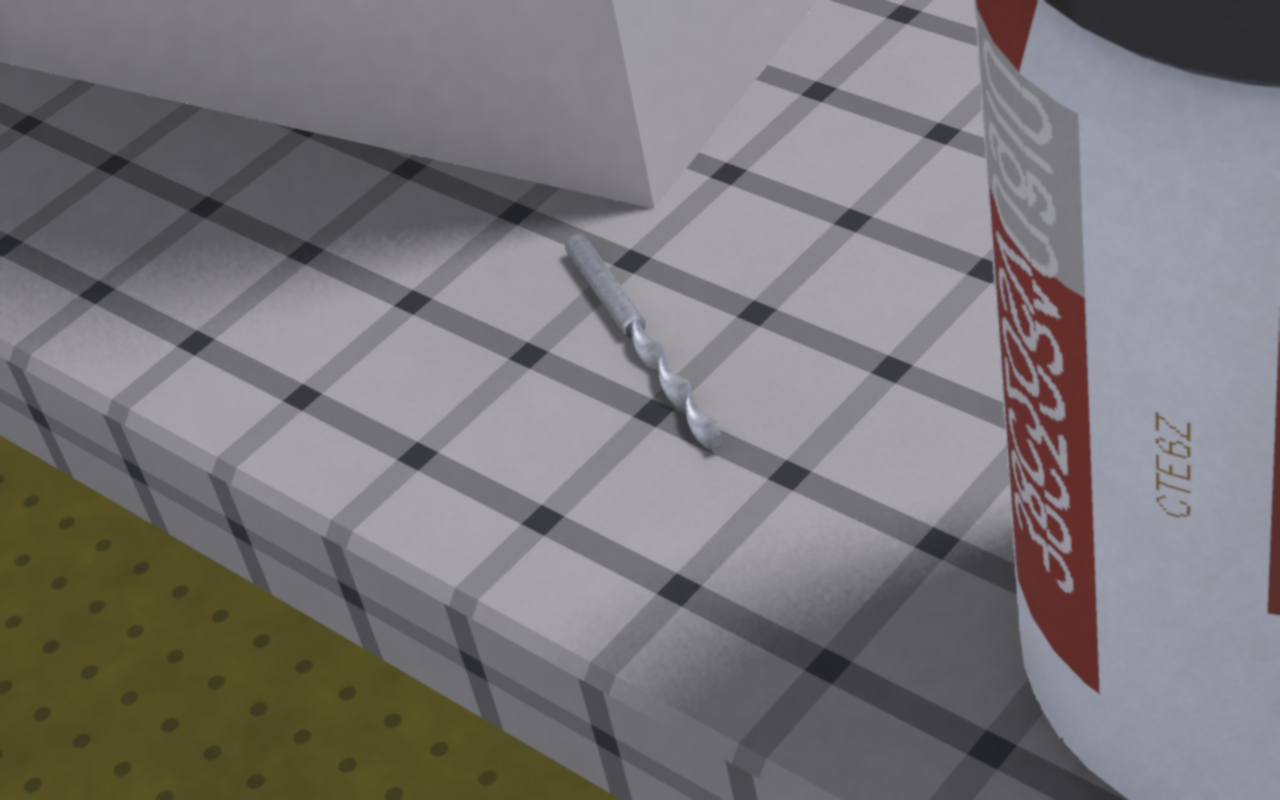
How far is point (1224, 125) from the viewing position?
0.20 metres

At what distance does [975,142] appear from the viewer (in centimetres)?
37.4

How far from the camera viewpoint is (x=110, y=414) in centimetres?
36.3

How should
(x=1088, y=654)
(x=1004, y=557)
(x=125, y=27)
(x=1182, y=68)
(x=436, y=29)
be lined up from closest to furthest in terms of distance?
1. (x=1182, y=68)
2. (x=1088, y=654)
3. (x=1004, y=557)
4. (x=436, y=29)
5. (x=125, y=27)

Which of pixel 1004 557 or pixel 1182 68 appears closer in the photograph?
pixel 1182 68

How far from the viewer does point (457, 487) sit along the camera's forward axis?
335 mm

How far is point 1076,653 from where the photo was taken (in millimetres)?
261

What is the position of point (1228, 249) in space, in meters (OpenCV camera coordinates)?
(0.053, -0.013, 0.203)

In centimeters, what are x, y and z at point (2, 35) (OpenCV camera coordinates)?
(-12.2, -7.0, 43.5)

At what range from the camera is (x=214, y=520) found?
361 mm

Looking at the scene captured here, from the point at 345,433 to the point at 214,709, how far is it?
1210 millimetres

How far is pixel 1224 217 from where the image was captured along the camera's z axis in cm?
20.1

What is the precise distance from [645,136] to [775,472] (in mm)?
69

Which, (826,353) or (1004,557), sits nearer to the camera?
(1004,557)

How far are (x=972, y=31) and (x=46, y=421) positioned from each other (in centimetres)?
17.3

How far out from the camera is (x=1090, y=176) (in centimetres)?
20.9

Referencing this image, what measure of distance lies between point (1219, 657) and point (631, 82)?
0.504ft

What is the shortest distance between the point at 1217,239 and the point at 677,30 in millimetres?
177

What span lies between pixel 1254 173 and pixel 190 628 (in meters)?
1.44

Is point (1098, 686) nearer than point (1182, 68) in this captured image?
No

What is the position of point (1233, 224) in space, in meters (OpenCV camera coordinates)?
(0.052, -0.016, 0.201)

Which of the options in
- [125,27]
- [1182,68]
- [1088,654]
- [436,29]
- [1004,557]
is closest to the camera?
[1182,68]

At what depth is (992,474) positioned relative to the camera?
1.049 ft
